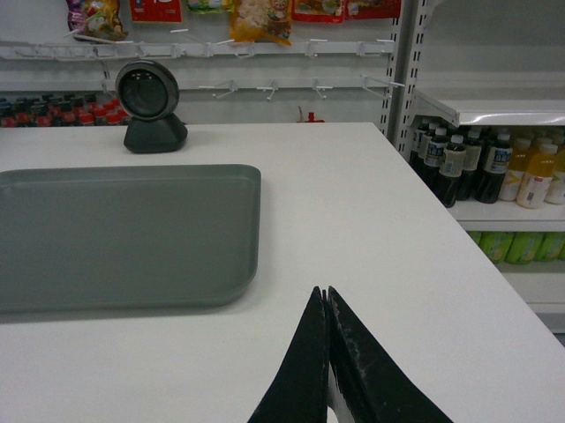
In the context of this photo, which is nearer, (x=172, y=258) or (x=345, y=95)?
(x=172, y=258)

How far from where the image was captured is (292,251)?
0.345 metres

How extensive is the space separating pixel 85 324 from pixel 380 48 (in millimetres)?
1121

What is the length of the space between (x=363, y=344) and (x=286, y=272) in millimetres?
241

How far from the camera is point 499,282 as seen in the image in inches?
12.04

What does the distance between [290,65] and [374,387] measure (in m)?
1.179

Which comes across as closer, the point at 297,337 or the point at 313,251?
the point at 297,337

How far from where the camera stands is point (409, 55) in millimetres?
1127

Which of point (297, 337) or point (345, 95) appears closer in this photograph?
point (297, 337)

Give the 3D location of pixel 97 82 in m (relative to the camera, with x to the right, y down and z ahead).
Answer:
(-0.619, -0.437, 1.138)

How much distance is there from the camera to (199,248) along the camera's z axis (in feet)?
1.132

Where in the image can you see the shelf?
[494,110]

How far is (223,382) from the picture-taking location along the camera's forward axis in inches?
8.76

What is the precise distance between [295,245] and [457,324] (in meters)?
0.160

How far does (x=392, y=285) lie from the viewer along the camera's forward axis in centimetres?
30.3

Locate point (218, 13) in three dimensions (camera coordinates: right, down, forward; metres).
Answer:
(-0.207, -0.605, 1.043)

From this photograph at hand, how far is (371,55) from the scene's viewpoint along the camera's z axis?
1.121m

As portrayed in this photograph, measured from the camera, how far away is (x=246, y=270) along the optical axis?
12.31 inches
